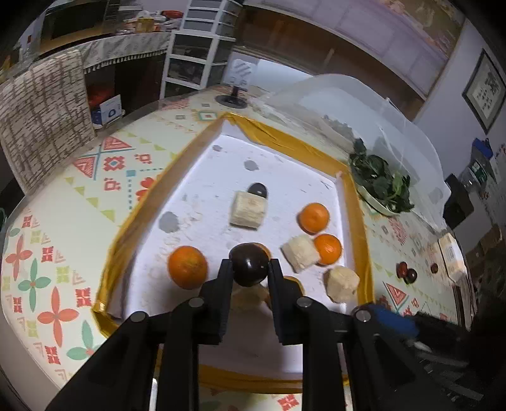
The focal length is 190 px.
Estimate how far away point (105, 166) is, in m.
0.19
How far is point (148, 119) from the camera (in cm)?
27.6
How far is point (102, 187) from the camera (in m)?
0.18
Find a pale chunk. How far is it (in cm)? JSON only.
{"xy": [301, 253], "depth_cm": 17.9}
